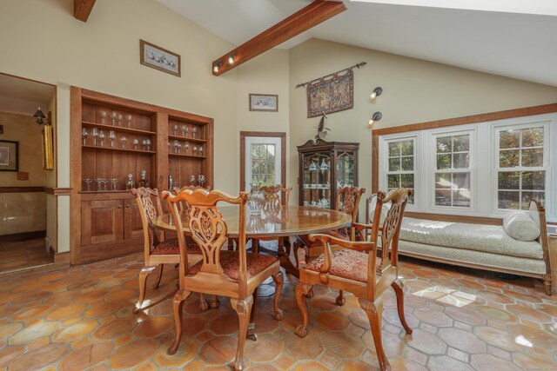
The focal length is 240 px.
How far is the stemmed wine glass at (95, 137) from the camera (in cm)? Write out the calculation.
Opposite edges: (95, 127), (93, 145)
True size ~ 25.0 cm
Size in the image = sqrt((95 - 93)**2 + (145 - 127)**2) = 18 px
Distance from the camera = focal length * true size / size in the image = 240 * 25.0 / 18 = 333.3 cm
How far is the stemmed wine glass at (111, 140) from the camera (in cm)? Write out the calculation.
Opposite edges: (112, 130), (112, 147)
True size ~ 24.9 cm
Size in the image = 147 - 130 = 17 px
Distance from the camera = focal length * true size / size in the image = 240 * 24.9 / 17 = 351.5 cm
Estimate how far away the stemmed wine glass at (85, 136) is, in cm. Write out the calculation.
Opposite edges: (85, 127), (85, 145)
True size ~ 23.9 cm
Size in the image = 145 - 127 = 18 px
Distance from the camera = focal length * true size / size in the image = 240 * 23.9 / 18 = 318.7 cm
